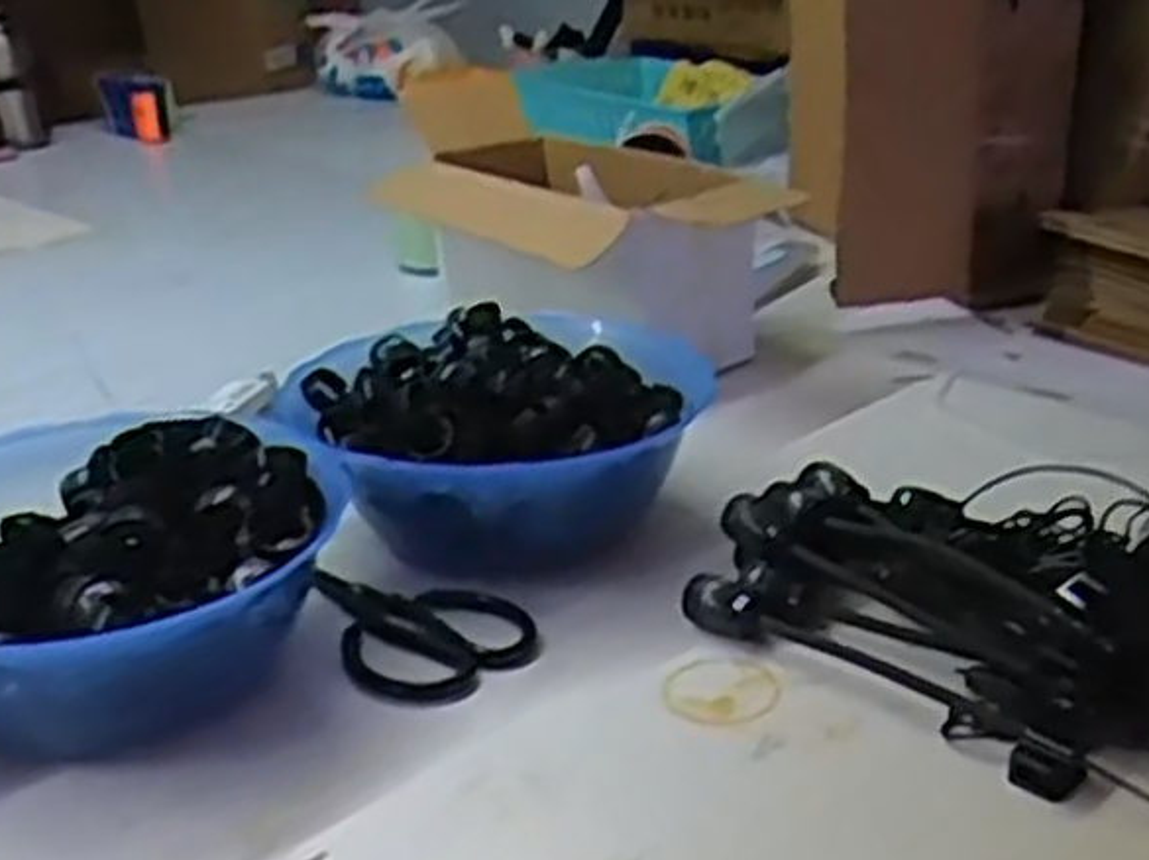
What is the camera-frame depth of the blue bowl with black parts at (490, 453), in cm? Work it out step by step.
Opposite edges: (267, 408), (671, 467)
Physical span parallel to the image plane ≈ 24.0 cm
Span in pixels = sqrt((671 - 267)^2 + (467 - 408)^2) = 408 px
Focal length ≈ 1400 px
Distance = focal length * physical span / span in pixels = 1400 * 24.0 / 408 = 82.4 cm
